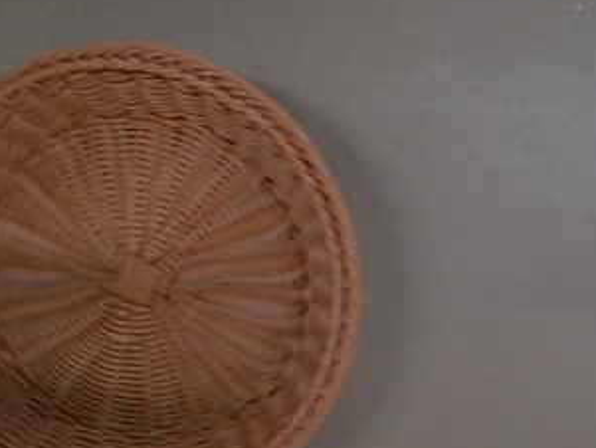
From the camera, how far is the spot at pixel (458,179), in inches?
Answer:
19.8 in
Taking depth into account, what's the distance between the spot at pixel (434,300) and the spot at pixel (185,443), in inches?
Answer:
7.7 in
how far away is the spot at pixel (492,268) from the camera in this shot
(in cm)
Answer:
50.5 cm
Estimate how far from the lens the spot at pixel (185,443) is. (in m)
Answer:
0.514 m
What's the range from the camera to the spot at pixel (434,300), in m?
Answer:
0.509 m
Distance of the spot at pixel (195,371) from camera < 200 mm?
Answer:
no
